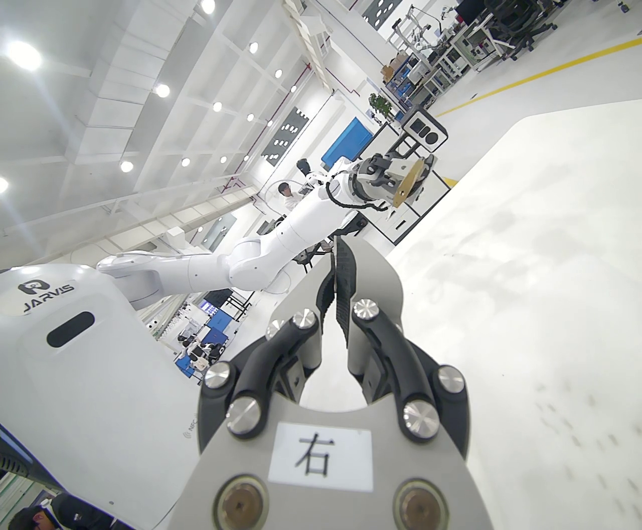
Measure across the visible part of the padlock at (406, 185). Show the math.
Physical size ≈ 5.8 cm
Edges: (395, 207), (421, 160)
Apparent size = √((421 - 395)² + (207 - 160)²) = 54 px
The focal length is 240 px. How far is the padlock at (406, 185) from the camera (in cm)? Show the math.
Distance from the camera = focal length · physical size / apparent size = 240 · 5.8 / 54 = 25.8 cm
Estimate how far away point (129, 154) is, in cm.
366.9
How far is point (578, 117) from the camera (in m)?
0.374
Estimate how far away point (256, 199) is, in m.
6.319
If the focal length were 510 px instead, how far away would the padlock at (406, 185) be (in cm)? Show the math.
Distance from the camera = focal length · physical size / apparent size = 510 · 5.8 / 54 = 54.8 cm
